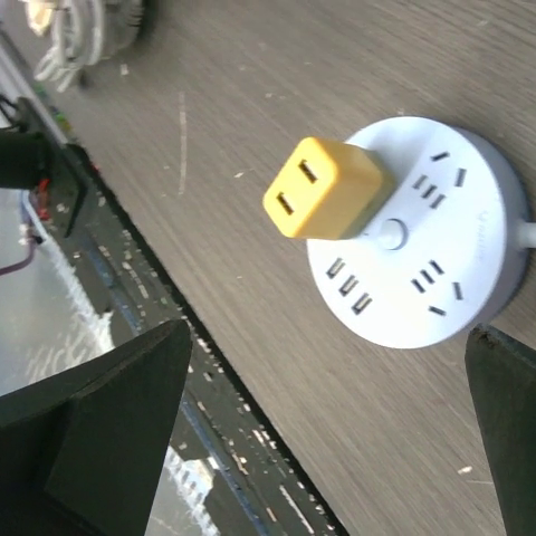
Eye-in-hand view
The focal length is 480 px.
From the camera's view, which of the two is not the rightmost: the plug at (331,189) or the round white socket?
=> the plug
If the arm must stay on the far side of the round white socket from the plug, which side of the round white socket should it be on, right or left?
=> right
